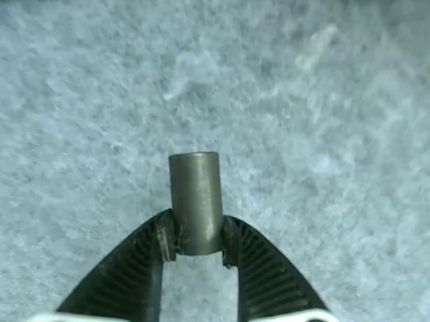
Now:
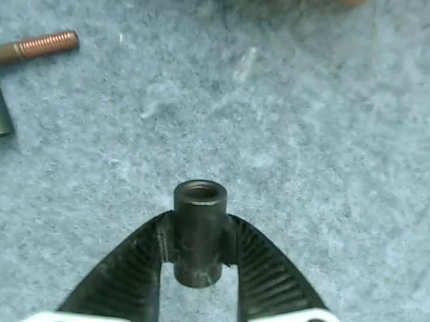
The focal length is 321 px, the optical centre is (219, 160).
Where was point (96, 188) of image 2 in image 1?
[90, 174]
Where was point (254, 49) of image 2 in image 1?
[332, 28]
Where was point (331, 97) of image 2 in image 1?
[411, 108]
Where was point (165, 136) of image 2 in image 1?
[189, 123]
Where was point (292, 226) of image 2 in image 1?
[323, 256]
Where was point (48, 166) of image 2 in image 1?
[31, 138]
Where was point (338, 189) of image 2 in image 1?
[389, 222]
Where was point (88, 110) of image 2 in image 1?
[90, 72]
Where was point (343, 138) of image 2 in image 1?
[412, 163]
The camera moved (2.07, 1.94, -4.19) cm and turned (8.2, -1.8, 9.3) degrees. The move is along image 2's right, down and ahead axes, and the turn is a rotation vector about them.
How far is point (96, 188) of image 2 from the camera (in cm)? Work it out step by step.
Same point in image 1: (90, 174)
Lens distortion: small
Corrected for the turn = (90, 174) rotated by (-8.2, 1.8, -9.3) degrees = (107, 240)
Disparity in y = 240 − 188 = 52 px
Pixels from centre = 240 − 160 = 80 px
Depth = (focal length × move down − pixels from centre × move ahead) / disparity = (321 × 1.94 − 80 × (-4.19)) / 52 = (622.74 − (-335.2)) / 52 = 957.94 / 52 = 18.4 cm
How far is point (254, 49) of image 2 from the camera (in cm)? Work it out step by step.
Same point in image 1: (332, 28)
Lens distortion: small
Corrected for the turn = (332, 28) rotated by (-8.2, 1.8, -9.3) degrees = (319, 62)
Disparity in x = 319 − 254 = 65 px
Pixels from centre = 319 − 219 = 100 px
Depth = (focal length × move right − pixels from centre × move ahead) / disparity = (321 × 2.07 − 100 × (-4.19)) / 65 = (664.47 − (-419)) / 65 = 1083.47 / 65 = 16.7 cm
